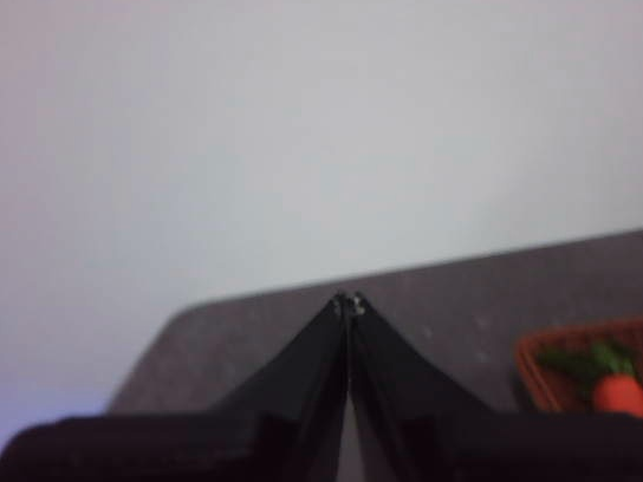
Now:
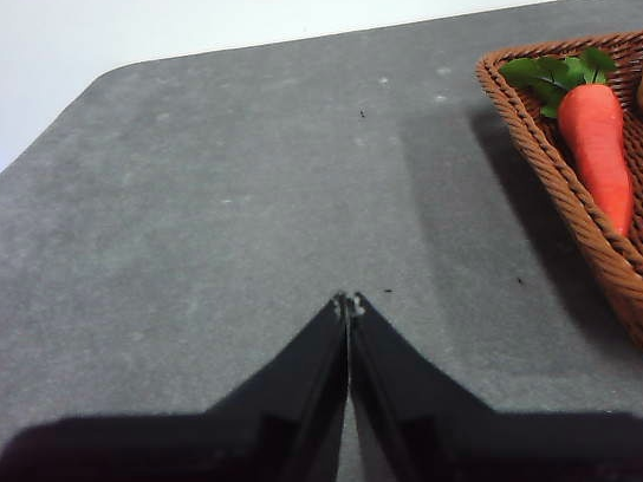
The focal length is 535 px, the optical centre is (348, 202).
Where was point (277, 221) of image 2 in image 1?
out of view
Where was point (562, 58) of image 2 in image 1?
[589, 346]
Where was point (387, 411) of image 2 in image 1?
on the gripper
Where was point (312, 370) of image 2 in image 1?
on the gripper
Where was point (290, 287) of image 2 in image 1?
out of view
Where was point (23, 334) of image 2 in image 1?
out of view
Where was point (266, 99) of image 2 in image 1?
hidden
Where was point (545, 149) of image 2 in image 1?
hidden
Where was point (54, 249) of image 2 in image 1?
out of view
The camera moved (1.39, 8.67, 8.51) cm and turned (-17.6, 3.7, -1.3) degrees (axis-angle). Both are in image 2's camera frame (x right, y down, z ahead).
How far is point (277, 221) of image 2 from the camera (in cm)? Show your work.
Match in image 1: out of view, so can't triangulate
Estimated depth ≈ 37.7 cm
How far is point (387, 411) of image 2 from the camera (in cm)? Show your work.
Match in image 1: it moves with the camera, so can't triangulate
Estimated depth ≈ 8.0 cm
